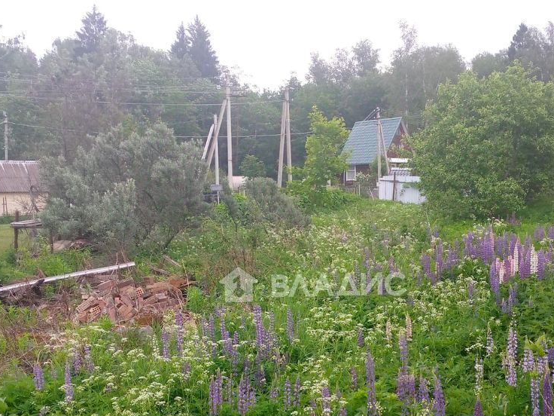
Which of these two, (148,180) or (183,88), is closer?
(148,180)

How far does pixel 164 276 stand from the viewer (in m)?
10.5

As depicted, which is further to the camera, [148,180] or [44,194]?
[44,194]

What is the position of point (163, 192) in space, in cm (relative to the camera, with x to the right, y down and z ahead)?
(-280, -39, 1415)

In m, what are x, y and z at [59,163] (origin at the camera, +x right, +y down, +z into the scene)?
(-6.18, -1.26, 16.36)

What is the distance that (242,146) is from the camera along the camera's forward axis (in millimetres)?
44884

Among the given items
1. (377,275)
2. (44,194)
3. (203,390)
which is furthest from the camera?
(44,194)

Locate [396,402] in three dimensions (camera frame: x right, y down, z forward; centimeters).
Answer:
(93, 151, 433)

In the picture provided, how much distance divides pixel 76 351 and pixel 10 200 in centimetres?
2843

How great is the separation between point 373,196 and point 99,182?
16525mm

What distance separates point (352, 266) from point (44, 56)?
156 feet

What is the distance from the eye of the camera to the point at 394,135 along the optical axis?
116 ft

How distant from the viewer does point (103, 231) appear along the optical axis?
12527 millimetres

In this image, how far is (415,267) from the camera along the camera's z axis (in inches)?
305

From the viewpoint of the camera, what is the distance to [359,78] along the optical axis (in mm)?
49419

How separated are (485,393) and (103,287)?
729 centimetres

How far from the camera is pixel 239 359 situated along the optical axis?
545cm

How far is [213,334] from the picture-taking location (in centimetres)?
602

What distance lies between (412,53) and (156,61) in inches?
849

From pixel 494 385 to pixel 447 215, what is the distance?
1070cm

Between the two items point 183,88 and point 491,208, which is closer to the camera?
point 491,208

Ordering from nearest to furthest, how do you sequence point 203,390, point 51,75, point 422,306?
point 203,390 → point 422,306 → point 51,75

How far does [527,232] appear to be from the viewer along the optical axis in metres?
10.5
